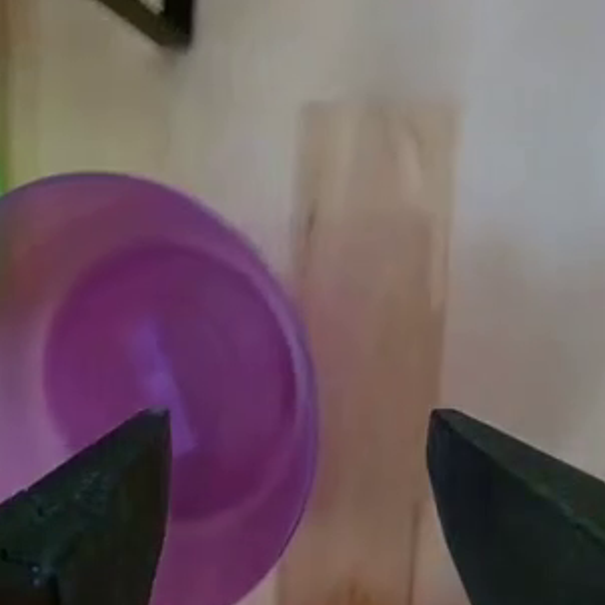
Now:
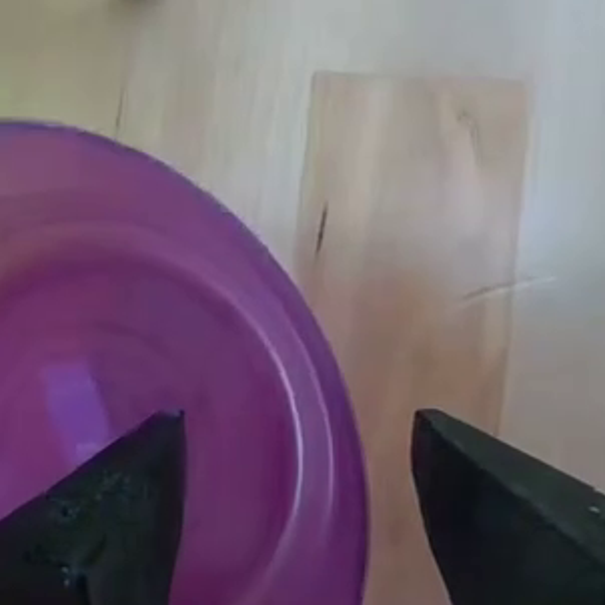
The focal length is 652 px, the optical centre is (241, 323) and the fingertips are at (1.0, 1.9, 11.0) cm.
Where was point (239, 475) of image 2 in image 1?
[258, 396]
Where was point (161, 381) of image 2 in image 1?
[202, 336]
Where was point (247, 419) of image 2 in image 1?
[260, 360]
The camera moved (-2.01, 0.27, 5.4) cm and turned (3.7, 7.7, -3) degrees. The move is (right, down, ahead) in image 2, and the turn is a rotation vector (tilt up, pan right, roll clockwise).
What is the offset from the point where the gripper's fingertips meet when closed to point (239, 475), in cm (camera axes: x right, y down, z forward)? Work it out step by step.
Same point in image 1: (258, 396)
Lens distortion: small
Without the rotation = (258, 396) rotated by (-3.7, -7.7, 3) degrees = (165, 438)
Shift in x = 165 - 239 = -74 px
Pixels from centre = 165 - 241 = -76 px
Depth = (focal length * move right - pixels from centre * move ahead) / shift = (652 * (-2.01) - (-76) * 5.4) / (-74) = (-1310.52 - (-410.4)) / (-74) = -900.12 / (-74) = 12.2 cm
Right of the camera = (x - centre x) * depth / focal length = (239 - 241) * 12.2 / 652 = 0.0 cm
Down from the camera = (y - centre y) * depth / focal length = (475 - 323) * 12.2 / 652 = 2.8 cm
Offset = (right, down, depth) - fingertips = (0.0, 2.8, 12.2) - (1.0, 1.9, 11.0) = (-1.0, 0.9, 1.2) cm
If I closed now, would that point be between the fingertips? maybe
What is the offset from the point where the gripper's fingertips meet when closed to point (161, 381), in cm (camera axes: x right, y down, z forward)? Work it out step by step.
Same point in image 1: (202, 336)
Lens distortion: small
Without the rotation = (202, 336) rotated by (-3.7, -7.7, 3) degrees = (111, 374)
Shift in x = 111 - 161 = -50 px
Pixels from centre = 111 - 241 = -130 px
Depth = (focal length * move right - pixels from centre * move ahead) / shift = (652 * (-2.01) - (-130) * 5.4) / (-50) = (-1310.52 - (-702)) / (-50) = -608.52 / (-50) = 12.2 cm
Right of the camera = (x - centre x) * depth / focal length = (161 - 241) * 12.2 / 652 = -1.5 cm
Down from the camera = (y - centre y) * depth / focal length = (381 - 323) * 12.2 / 652 = 1.1 cm
Offset = (right, down, depth) - fingertips = (-1.5, 1.1, 12.2) - (1.0, 1.9, 11.0) = (-2.5, -0.8, 1.2) cm
If I closed now, would that point be between the fingertips? maybe
